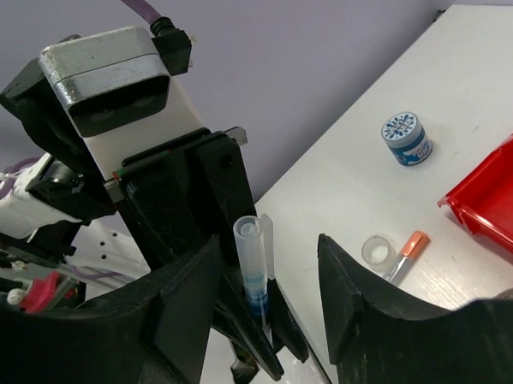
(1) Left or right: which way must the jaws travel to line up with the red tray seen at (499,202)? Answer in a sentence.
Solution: To bring the tool in line with the red tray seen at (499,202), nudge it right.
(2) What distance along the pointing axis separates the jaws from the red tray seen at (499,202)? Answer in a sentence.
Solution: The approach-axis offset between the TCP and the red tray seen at (499,202) is 0.216 metres.
